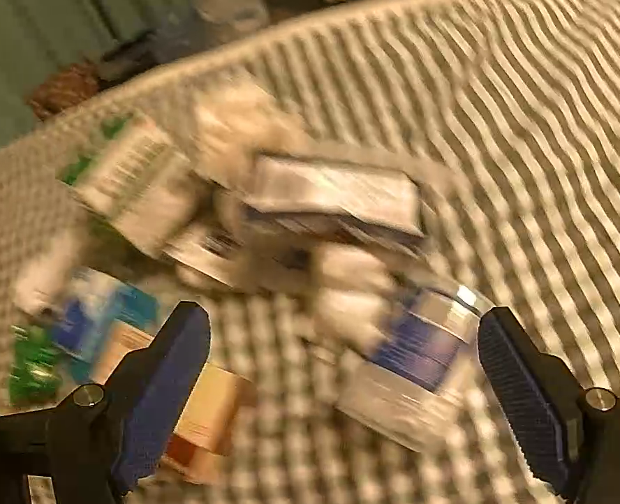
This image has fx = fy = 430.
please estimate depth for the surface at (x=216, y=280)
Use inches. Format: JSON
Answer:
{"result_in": 11.1}
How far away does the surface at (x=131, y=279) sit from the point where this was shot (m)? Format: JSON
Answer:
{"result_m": 0.325}
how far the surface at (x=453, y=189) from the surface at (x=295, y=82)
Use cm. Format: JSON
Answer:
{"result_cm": 17.1}
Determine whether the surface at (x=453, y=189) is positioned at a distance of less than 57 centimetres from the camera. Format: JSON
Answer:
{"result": true}
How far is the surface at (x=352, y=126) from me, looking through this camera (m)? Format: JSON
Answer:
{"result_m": 0.326}
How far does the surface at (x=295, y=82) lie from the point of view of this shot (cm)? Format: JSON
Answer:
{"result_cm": 35.6}
